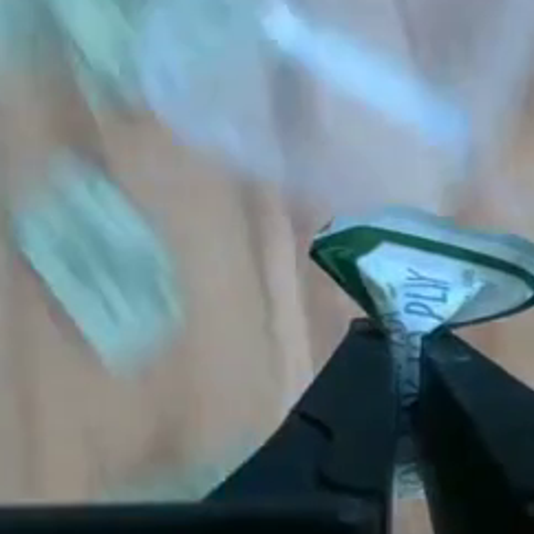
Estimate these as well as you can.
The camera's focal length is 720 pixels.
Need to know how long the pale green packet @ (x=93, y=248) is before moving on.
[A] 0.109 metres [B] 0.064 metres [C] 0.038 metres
B
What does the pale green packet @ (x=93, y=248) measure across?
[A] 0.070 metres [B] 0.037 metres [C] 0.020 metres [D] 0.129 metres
B
